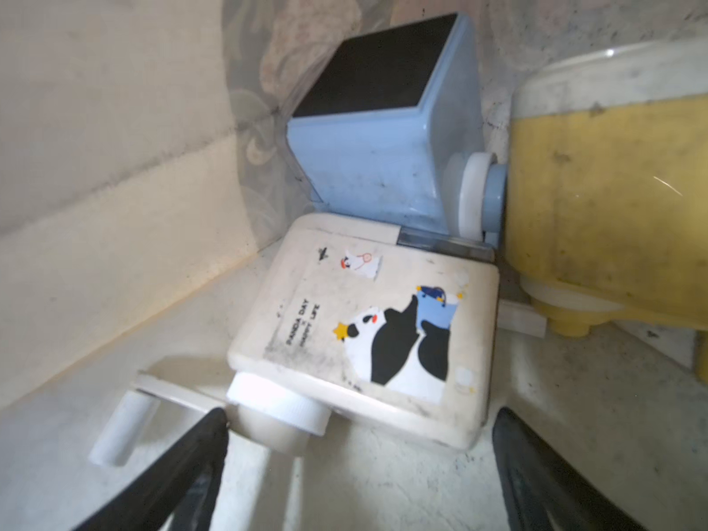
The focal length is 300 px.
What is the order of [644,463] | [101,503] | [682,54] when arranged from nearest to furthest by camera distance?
[682,54], [644,463], [101,503]

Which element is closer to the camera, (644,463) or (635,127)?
(635,127)

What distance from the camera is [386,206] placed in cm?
10.7

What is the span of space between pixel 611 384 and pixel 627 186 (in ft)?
0.231

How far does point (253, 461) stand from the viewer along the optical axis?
112 millimetres

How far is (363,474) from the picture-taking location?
10.3cm

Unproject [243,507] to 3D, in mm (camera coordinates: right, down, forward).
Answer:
(-38, 77, 104)

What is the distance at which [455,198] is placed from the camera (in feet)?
0.327

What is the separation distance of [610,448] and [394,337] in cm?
8.0

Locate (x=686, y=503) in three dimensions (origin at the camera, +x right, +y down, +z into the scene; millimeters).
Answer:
(96, 64, 87)

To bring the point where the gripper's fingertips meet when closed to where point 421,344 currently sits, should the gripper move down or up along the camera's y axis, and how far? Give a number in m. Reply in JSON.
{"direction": "up", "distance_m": 0.029}

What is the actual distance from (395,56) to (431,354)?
9.0 centimetres

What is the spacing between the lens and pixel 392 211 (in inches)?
4.23

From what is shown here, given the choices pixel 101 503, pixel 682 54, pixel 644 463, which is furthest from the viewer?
pixel 101 503

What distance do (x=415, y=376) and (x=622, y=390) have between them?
8.3cm

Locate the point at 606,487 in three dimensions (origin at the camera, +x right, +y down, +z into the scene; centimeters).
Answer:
(7.7, 6.3, 9.1)

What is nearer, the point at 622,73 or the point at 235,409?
the point at 622,73

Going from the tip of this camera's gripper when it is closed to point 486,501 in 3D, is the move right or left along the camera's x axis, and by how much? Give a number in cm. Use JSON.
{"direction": "right", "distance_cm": 4.0}

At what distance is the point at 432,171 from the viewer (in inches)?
3.43

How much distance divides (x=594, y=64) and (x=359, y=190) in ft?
0.228

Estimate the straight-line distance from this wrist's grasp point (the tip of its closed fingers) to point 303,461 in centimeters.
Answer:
2.9

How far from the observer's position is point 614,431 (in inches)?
3.86

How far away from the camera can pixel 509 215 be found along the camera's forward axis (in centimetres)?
9.5

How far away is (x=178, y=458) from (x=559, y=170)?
0.119 m

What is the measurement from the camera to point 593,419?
0.100m

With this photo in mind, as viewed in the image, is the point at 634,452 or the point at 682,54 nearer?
the point at 682,54

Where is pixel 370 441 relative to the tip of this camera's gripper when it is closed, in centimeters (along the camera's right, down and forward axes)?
(0.5, 1.0, 1.2)
